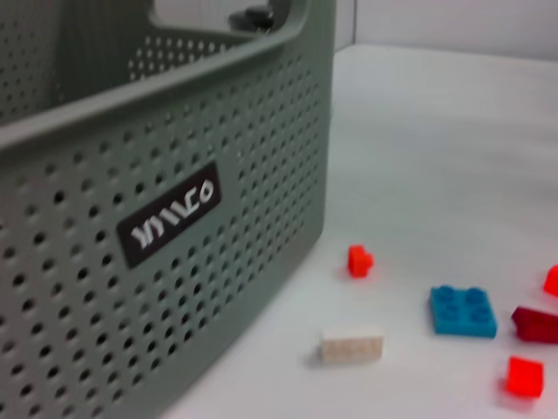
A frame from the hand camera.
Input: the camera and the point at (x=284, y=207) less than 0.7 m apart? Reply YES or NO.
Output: YES
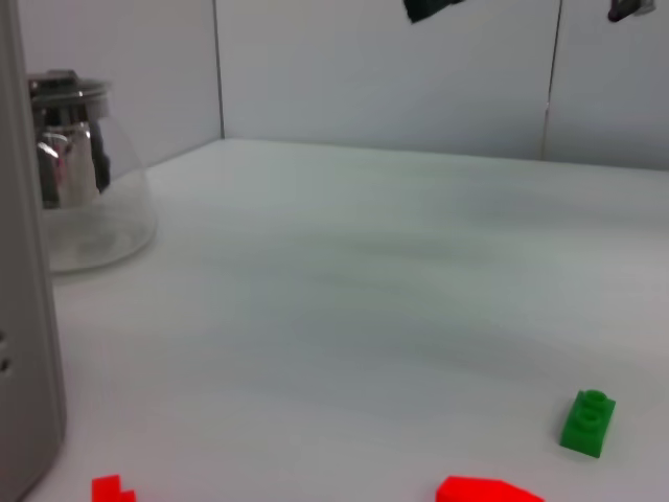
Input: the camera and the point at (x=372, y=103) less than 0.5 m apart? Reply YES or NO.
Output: NO
